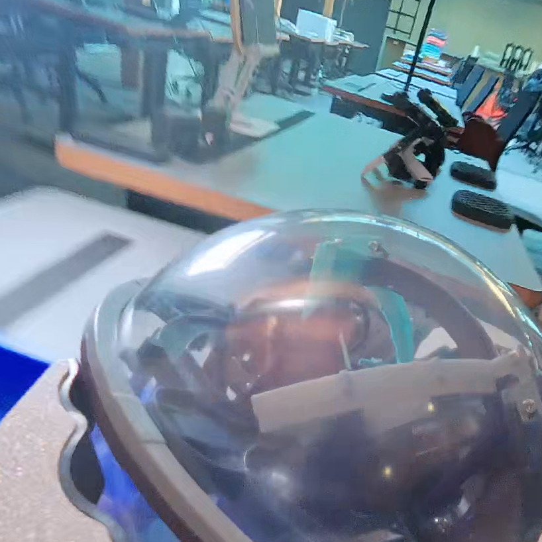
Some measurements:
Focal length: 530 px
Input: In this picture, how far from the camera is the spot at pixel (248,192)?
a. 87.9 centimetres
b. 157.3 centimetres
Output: a
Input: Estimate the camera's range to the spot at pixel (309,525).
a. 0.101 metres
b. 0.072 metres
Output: a
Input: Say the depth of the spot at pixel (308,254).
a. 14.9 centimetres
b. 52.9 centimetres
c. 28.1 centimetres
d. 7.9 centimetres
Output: a
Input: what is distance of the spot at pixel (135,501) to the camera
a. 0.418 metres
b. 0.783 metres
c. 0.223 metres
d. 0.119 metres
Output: d
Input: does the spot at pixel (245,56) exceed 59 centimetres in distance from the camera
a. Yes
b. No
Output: a
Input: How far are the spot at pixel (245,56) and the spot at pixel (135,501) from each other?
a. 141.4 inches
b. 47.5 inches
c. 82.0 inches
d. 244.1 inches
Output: b
